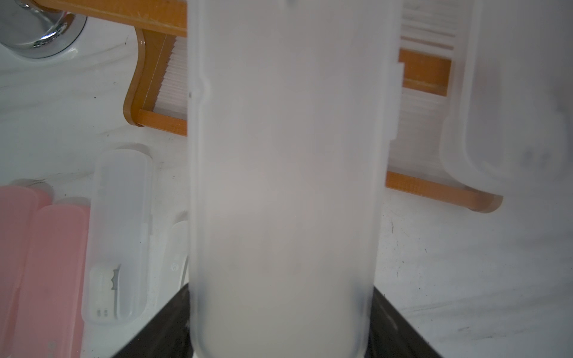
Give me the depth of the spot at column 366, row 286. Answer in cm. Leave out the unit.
8.2
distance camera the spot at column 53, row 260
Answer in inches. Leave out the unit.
10.3
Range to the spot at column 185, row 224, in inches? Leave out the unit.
10.9
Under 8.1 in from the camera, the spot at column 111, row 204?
no
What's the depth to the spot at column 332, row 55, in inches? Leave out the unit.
2.8
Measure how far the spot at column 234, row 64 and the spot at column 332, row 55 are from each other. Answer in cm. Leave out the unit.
3.4
